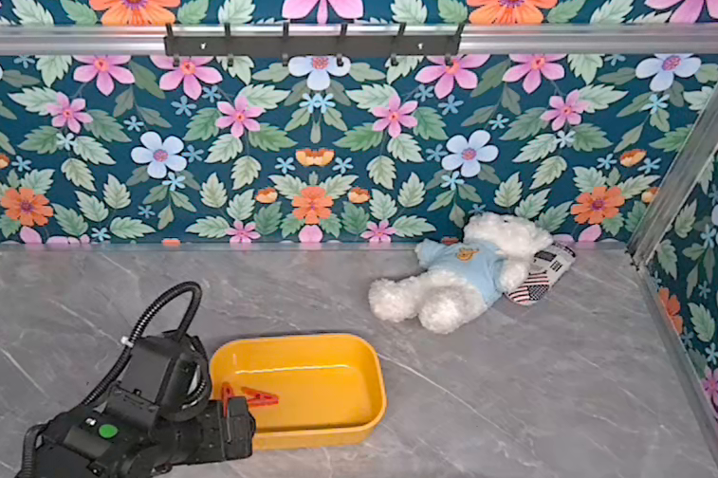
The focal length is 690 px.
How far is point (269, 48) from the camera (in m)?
0.937
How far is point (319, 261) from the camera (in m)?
1.225
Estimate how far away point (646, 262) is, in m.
1.263
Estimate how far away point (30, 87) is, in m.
1.019
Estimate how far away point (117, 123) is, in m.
1.070
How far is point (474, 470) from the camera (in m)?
0.960
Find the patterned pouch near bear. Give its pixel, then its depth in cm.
(548, 264), 115.9 cm
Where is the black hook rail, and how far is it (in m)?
(230, 44), 0.938 m
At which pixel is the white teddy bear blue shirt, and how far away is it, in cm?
(458, 279), 108.0 cm
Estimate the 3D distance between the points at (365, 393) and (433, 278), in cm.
21.9
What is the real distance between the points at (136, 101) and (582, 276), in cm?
79.5
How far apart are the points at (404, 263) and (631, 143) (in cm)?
40.0
